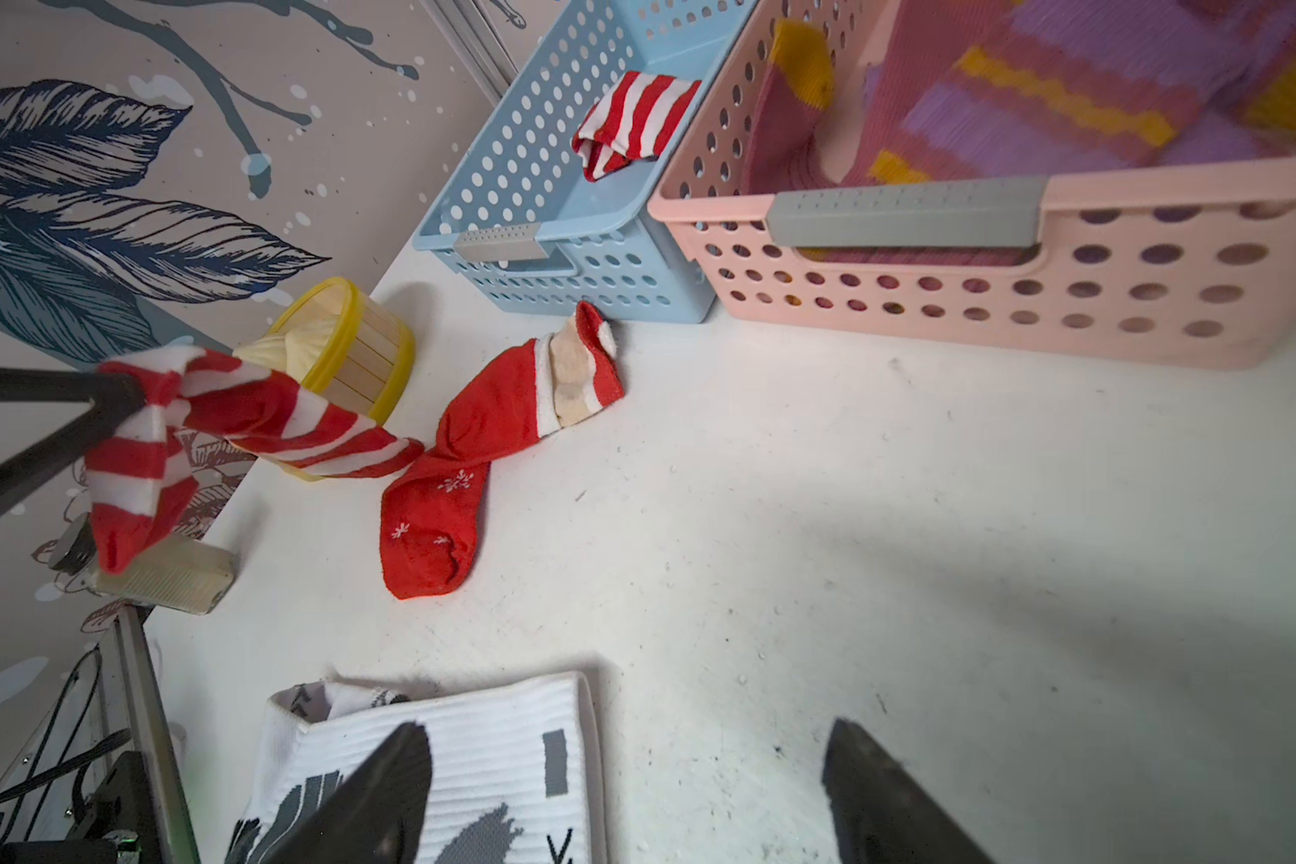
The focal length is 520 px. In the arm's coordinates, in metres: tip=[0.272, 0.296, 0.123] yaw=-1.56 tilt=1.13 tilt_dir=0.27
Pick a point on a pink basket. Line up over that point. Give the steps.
Pink basket: at (1179, 262)
Going straight down, the gripper lands at: (782, 789)
Error right in the image: about 0.141 m
Error up in the image: about 0.110 m
Image right, in the arm's axes = (cos(yaw), sin(yaw)) = (cos(-1.56), sin(-1.56)) = (0.011, -1.000)
Image up, in the arm's axes = (-sin(yaw), cos(yaw)) = (1.000, 0.011)
Move = error right * image right + error up * image up = 0.141 * (0.011, -1.000) + 0.110 * (1.000, 0.011) = (0.112, -0.140) m
Target = tip + move = (0.272, 0.296) + (0.112, -0.140) = (0.384, 0.156) m
Length of the move = sqrt(0.112^2 + (-0.140)^2) = 0.179 m
Already lined up (within 0.02 m)? 0.179 >= 0.02, so no
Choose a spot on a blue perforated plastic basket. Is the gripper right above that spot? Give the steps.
Blue perforated plastic basket: at (546, 237)
Going straight down, the gripper lands at: (782, 789)
Error right in the image: about -0.059 m
Error up in the image: about 0.215 m
Image right, in the arm's axes = (cos(yaw), sin(yaw)) = (cos(-1.56), sin(-1.56)) = (0.011, -1.000)
Image up, in the arm's axes = (-sin(yaw), cos(yaw)) = (1.000, 0.011)
Move = error right * image right + error up * image up = -0.059 * (0.011, -1.000) + 0.215 * (1.000, 0.011) = (0.214, 0.061) m
Target = tip + move = (0.272, 0.296) + (0.214, 0.061) = (0.486, 0.357) m
Length of the move = sqrt(0.214^2 + 0.061^2) = 0.223 m
Lined up (within 0.02 m)? 0.223 >= 0.02, so no
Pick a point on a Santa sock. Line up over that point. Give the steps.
Santa sock: at (551, 380)
Going straight down, the gripper lands at: (782, 789)
Error right in the image: about -0.109 m
Error up in the image: about 0.209 m
Image right, in the arm's axes = (cos(yaw), sin(yaw)) = (cos(-1.56), sin(-1.56)) = (0.011, -1.000)
Image up, in the arm's axes = (-sin(yaw), cos(yaw)) = (1.000, 0.011)
Move = error right * image right + error up * image up = -0.109 * (0.011, -1.000) + 0.209 * (1.000, 0.011) = (0.208, 0.111) m
Target = tip + move = (0.272, 0.296) + (0.208, 0.111) = (0.480, 0.407) m
Length of the move = sqrt(0.208^2 + 0.111^2) = 0.236 m
Already lined up (within 0.02 m)? 0.236 >= 0.02, so no
